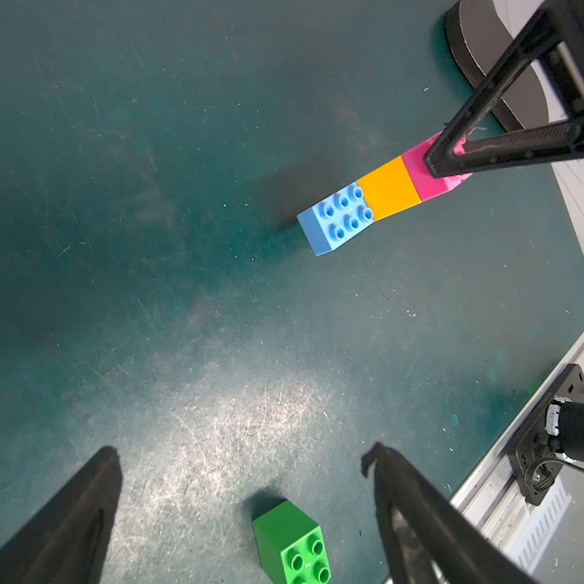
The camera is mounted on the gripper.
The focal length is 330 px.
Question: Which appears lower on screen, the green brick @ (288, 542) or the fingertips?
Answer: The green brick @ (288, 542)

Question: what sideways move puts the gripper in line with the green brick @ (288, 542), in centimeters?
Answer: Right: 2.5 cm

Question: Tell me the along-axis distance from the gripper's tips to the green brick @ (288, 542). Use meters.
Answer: 0.049 m

